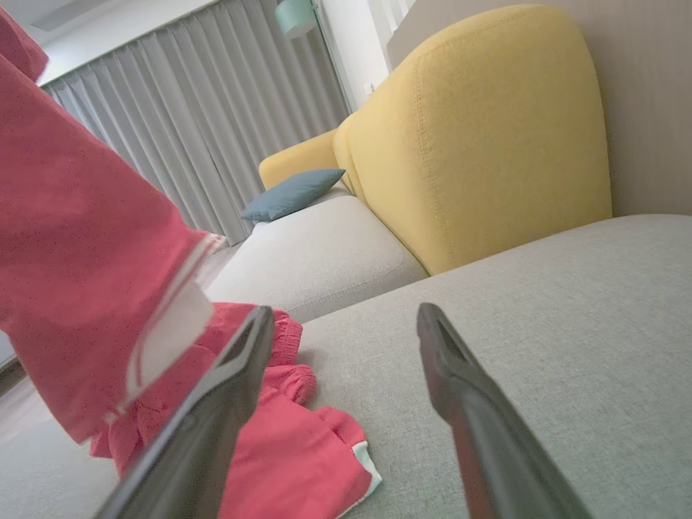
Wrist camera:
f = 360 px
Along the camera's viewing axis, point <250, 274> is 86 cm out.
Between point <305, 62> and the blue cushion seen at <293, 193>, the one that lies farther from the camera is point <305, 62>.
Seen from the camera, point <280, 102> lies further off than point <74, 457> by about 316 cm.
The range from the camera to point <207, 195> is 368 cm.
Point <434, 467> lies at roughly 21 cm from the camera.
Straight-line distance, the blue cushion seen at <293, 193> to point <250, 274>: 96 cm.
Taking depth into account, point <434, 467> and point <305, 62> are 381 cm apart.
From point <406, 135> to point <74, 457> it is 61 cm.
